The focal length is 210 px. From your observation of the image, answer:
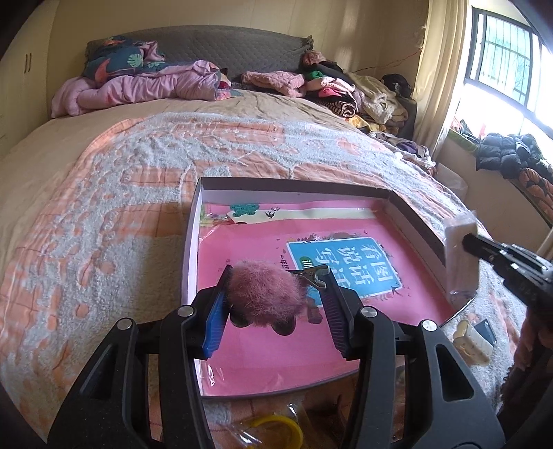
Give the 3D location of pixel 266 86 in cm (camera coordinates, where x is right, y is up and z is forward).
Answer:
(-6.9, 98.9, 135.3)

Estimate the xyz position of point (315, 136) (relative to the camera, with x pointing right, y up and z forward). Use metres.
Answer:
(0.120, 0.253, 0.602)

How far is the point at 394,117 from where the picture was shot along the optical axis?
4.696ft

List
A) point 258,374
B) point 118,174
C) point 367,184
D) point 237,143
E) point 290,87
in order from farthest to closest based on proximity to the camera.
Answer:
1. point 290,87
2. point 237,143
3. point 367,184
4. point 118,174
5. point 258,374

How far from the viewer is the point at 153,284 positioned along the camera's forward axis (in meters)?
0.159

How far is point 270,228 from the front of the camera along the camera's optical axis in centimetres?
24.6

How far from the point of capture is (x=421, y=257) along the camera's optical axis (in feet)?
0.815

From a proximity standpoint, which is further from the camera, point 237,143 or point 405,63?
point 405,63

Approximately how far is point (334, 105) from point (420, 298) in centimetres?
153.3

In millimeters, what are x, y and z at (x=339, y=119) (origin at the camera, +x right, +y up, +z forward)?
(324, 513, 967)

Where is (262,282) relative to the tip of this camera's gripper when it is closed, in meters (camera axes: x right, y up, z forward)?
(-0.006, 0.007, -0.037)

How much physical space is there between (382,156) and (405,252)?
472 millimetres

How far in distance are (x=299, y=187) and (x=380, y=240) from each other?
133 millimetres

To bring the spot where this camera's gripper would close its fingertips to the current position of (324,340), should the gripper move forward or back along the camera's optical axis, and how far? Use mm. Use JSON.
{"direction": "forward", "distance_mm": 19}

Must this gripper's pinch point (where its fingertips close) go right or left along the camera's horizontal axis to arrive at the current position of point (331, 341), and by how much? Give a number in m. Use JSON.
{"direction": "right", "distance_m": 0.046}

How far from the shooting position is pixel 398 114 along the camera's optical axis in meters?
1.420

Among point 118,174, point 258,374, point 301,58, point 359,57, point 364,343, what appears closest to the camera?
point 364,343

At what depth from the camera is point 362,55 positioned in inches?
68.96

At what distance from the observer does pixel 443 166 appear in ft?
4.154

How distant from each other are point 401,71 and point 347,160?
1978 millimetres

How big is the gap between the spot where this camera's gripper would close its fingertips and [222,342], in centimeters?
6.9

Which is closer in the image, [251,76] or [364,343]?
[364,343]

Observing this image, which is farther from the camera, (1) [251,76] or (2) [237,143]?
(1) [251,76]

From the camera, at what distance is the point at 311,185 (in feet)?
0.936

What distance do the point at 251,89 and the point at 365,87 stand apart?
0.948 m

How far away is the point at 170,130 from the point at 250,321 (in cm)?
52.6

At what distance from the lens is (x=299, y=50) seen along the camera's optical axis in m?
1.497
